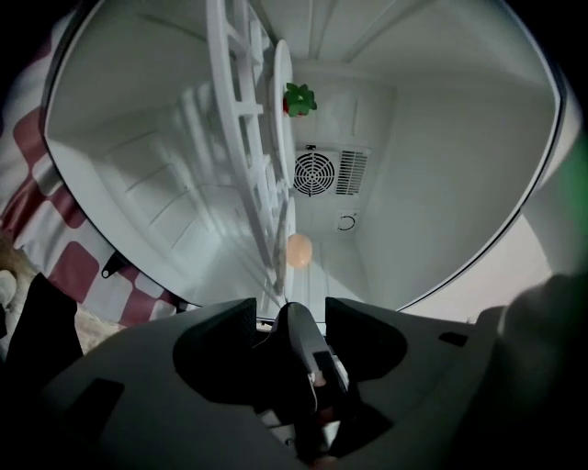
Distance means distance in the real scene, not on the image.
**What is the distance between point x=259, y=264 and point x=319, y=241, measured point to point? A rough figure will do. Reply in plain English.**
distance from point x=259, y=264 to point x=319, y=241 is roughly 158 mm

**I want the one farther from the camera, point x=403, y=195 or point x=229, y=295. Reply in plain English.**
Between point x=403, y=195 and point x=229, y=295, the object deeper in the scene is point x=229, y=295.

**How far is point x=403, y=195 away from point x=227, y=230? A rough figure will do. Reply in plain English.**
The vector from point x=403, y=195 to point x=227, y=230 has a length of 400 mm.

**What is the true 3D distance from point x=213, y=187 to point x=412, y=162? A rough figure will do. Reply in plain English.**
The segment joining point x=213, y=187 and point x=412, y=162 has a length of 357 mm.

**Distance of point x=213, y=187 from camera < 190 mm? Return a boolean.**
false

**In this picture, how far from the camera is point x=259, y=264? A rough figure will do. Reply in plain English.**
The distance between the lens and point x=259, y=264 is 311 mm.

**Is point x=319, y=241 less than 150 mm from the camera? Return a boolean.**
false

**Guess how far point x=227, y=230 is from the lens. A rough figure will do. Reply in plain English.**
The distance between the lens and point x=227, y=230 is 364 mm.

